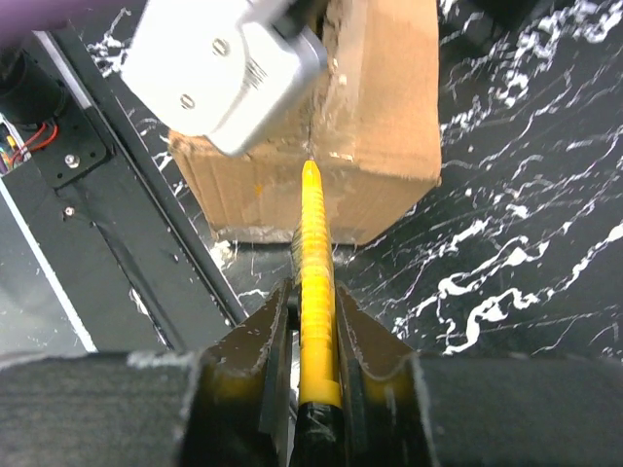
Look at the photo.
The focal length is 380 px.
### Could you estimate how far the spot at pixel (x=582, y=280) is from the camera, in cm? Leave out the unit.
37.0

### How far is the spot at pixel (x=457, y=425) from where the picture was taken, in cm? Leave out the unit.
3.0

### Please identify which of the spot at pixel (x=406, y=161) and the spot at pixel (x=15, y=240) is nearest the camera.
spot at pixel (x=406, y=161)

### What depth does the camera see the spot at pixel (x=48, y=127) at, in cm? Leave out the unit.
40.7

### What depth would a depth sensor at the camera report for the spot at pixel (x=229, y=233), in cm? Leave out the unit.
32.9

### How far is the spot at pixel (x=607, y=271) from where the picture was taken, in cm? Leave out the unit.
37.2

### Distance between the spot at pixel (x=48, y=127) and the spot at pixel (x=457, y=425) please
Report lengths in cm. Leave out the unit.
49.9

